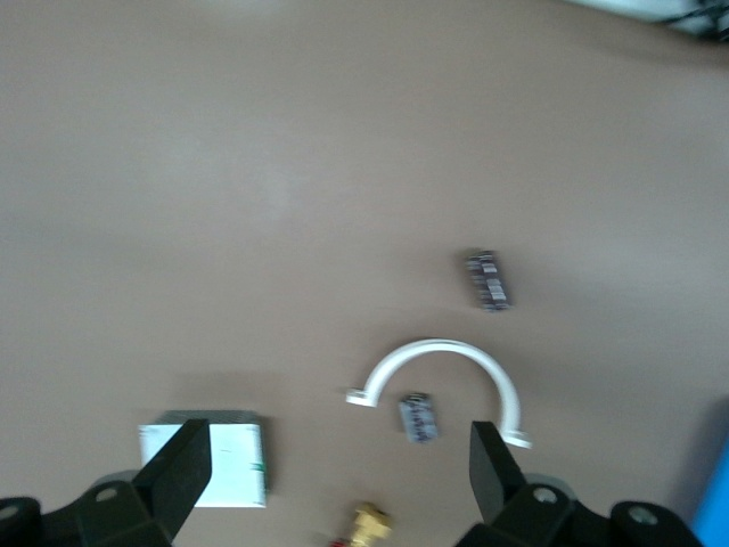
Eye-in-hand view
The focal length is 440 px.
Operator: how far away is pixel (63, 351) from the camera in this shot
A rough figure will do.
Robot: 517mm.
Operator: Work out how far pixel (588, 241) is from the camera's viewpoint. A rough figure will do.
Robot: 473mm.
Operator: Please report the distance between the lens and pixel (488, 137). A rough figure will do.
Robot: 466mm.
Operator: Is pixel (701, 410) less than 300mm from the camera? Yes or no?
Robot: No.
